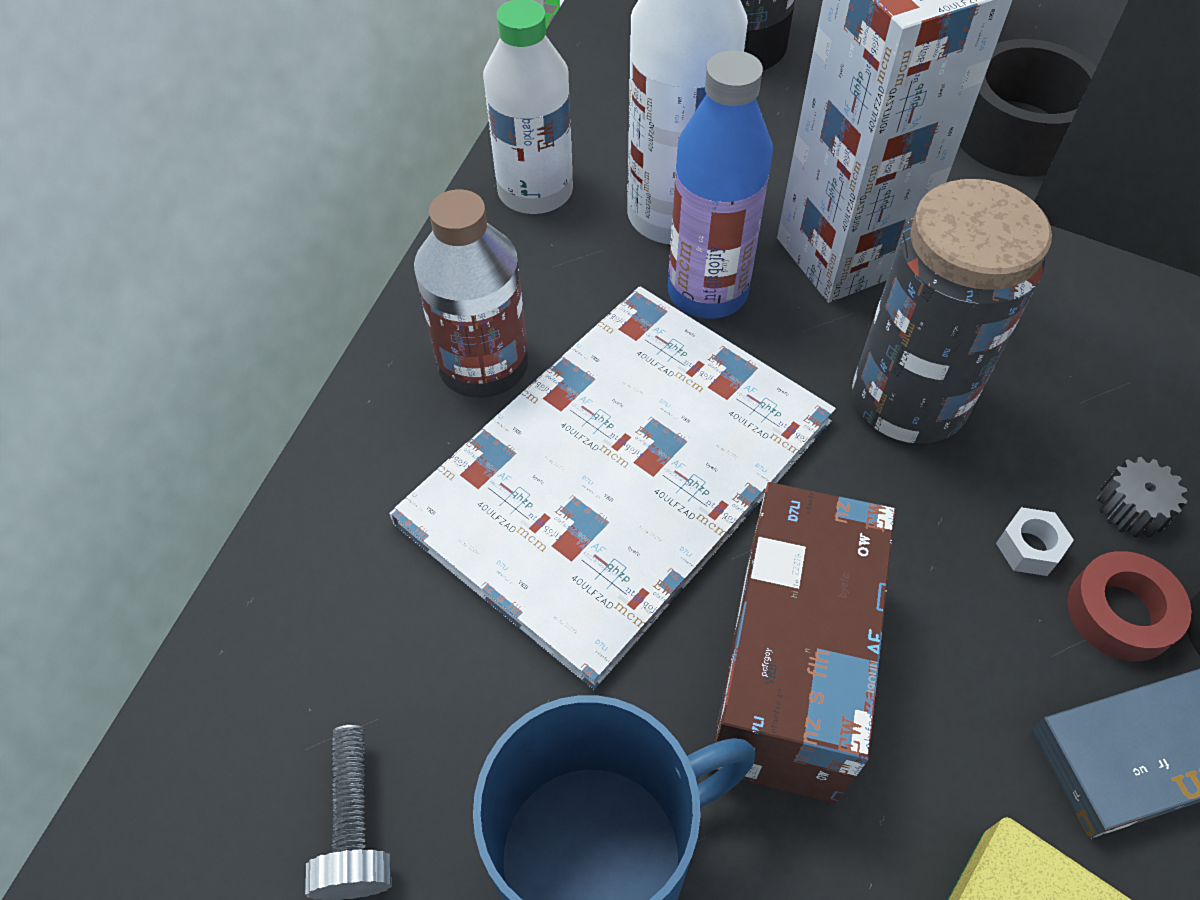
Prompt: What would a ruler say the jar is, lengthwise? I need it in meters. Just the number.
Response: 0.158

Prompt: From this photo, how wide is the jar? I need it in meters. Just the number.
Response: 0.070

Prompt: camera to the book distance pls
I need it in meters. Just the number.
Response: 0.586

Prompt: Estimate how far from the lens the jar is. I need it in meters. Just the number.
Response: 0.510

